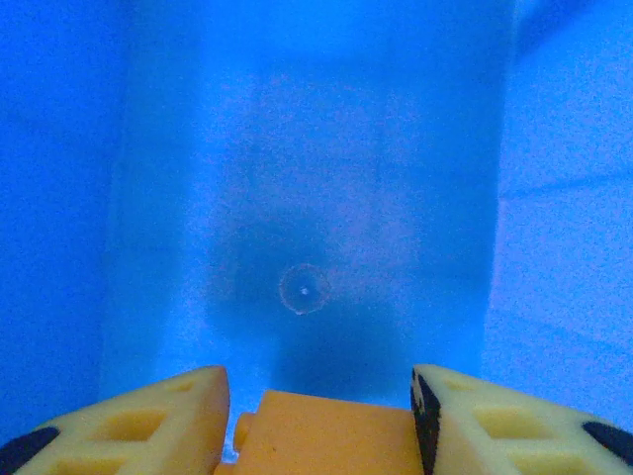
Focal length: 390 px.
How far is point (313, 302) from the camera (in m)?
0.127
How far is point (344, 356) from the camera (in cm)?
12.8
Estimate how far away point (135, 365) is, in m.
0.124
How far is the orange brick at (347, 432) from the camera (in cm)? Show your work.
Real size ≈ 3.9 cm
Edge pixels: (235, 432), (414, 432)
Apparent size = 414 - 235 = 179 px
Distance from the camera = focal length × real size / apparent size = 390 × 3.9 / 179 = 8.5 cm
